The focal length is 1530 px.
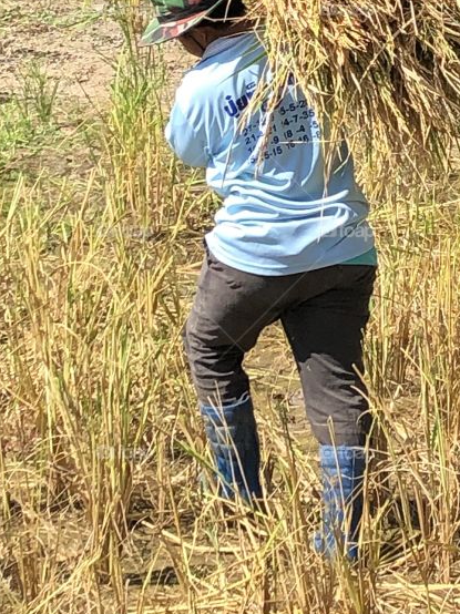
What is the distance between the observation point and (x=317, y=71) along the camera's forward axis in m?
2.92

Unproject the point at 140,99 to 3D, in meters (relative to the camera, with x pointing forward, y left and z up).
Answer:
(5.29, 0.31, 0.72)

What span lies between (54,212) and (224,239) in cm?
179

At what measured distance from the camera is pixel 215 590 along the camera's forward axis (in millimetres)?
2925

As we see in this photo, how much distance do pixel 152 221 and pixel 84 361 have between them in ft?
4.96

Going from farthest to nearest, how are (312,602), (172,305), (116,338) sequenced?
(172,305) > (116,338) > (312,602)

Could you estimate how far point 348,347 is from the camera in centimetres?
312

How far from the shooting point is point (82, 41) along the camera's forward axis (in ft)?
24.2

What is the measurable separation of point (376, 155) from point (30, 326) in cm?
116

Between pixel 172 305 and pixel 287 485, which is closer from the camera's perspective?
pixel 287 485

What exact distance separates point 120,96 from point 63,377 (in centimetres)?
204

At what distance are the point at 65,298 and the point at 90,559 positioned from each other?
119cm

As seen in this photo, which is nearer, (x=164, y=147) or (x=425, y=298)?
(x=425, y=298)

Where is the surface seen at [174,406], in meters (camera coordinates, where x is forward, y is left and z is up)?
(3.63, 0.13, -0.23)

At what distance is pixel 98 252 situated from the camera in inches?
168

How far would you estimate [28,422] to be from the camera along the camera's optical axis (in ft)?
12.0

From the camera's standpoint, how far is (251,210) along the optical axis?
10.1 feet

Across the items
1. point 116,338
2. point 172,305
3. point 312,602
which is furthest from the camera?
point 172,305

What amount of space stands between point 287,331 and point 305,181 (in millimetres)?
332

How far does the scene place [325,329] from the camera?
3107mm

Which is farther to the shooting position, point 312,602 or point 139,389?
point 139,389

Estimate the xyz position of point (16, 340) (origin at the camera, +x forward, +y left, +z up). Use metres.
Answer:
(3.92, 0.54, -0.08)

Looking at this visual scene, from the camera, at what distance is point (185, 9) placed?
9.90 feet
